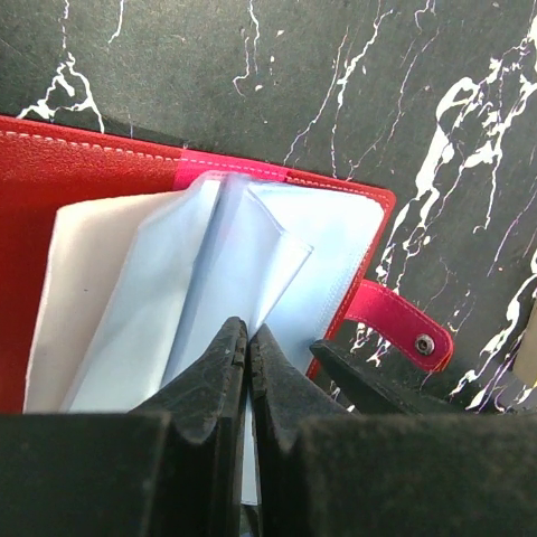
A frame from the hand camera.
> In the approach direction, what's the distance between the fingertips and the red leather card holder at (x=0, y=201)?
around 1.4cm
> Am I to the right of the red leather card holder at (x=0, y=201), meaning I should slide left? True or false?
true
